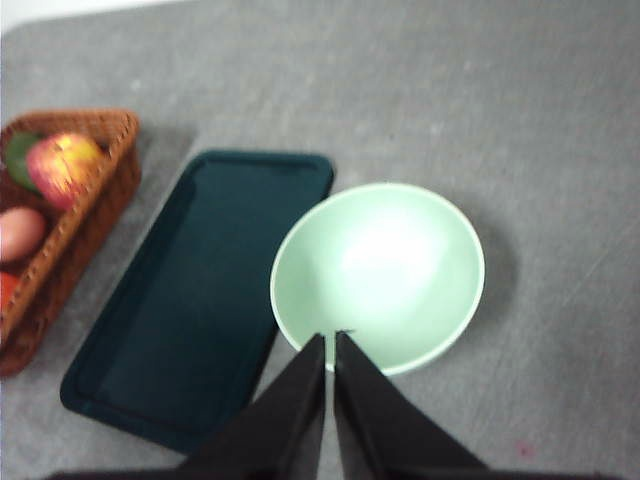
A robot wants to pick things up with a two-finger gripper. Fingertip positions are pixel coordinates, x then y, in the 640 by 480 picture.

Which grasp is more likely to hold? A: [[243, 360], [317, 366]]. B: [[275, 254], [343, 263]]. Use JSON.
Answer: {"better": "B", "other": "off_balance"}

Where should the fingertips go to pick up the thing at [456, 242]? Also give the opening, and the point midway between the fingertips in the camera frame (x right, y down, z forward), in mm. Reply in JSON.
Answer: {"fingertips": [[274, 250], [338, 275]], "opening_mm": 60, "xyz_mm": [-18, 18, 340]}

